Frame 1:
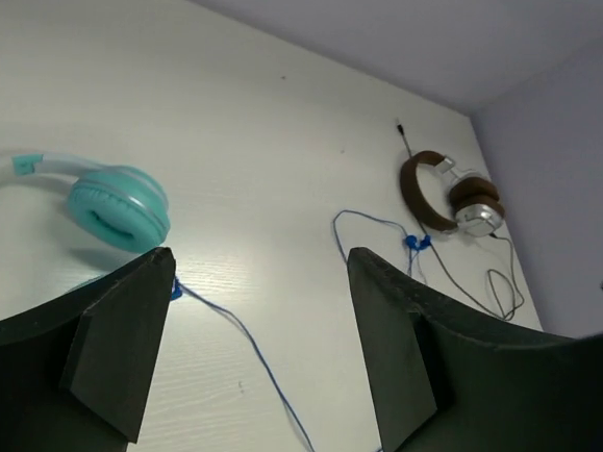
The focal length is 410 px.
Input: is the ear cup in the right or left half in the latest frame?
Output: left
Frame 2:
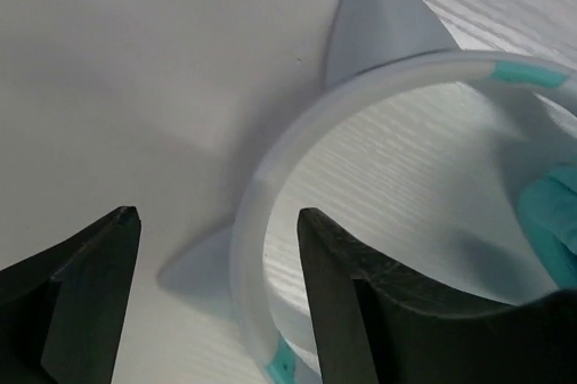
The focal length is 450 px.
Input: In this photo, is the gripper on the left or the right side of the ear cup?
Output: left
